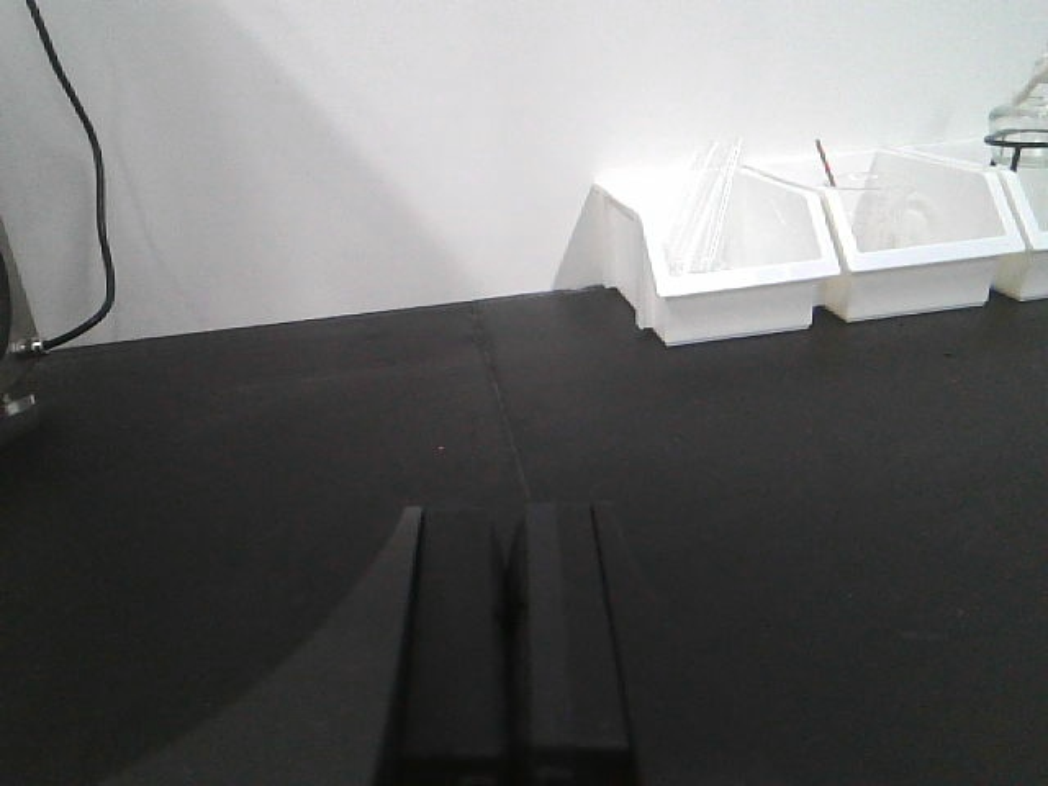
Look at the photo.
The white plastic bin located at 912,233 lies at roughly 79.4 centimetres from the camera.
